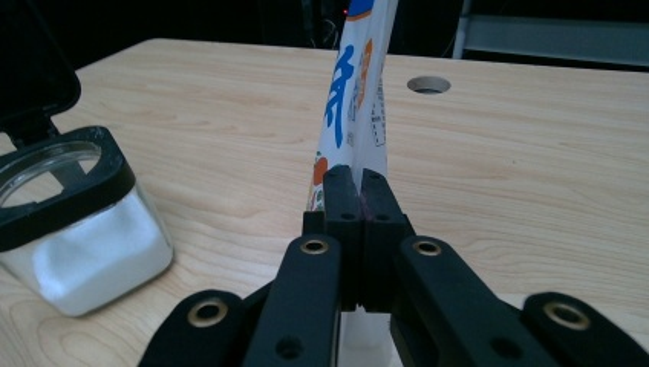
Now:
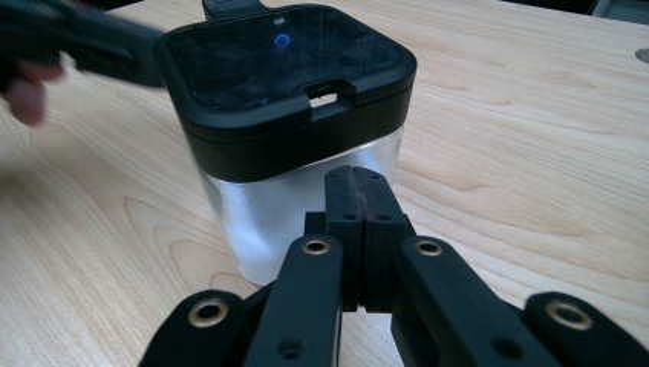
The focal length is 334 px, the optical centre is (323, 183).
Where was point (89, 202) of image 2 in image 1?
out of view
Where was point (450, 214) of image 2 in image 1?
[229, 237]
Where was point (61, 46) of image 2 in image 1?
moved
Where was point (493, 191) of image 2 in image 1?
[265, 214]
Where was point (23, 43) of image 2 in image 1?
out of view
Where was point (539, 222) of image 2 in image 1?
[289, 230]
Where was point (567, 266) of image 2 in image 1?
hidden
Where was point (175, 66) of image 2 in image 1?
moved
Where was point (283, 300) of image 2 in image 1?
on the gripper
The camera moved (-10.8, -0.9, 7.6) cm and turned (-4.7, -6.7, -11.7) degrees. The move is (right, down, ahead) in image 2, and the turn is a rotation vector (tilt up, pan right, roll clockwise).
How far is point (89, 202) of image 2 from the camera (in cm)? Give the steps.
In image 1: out of view, so can't triangulate
Depth ≈ 18.0 cm
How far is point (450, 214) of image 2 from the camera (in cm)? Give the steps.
In image 1: (229, 237)
Lens distortion: small
With the camera's turn undone = (229, 237) rotated by (4.7, 6.7, 11.7) degrees = (264, 193)
Disparity in x = 264 - 450 = -186 px
Pixels from centre = 264 - 323 = -59 px
Depth = (focal length × move right - pixels from centre × move ahead) / disparity = (334 × (-10.8) - (-59) × 7.6) / (-186) = (-3607.2 - (-448.4)) / (-186) = -3158.8 / (-186) = 17.0 cm
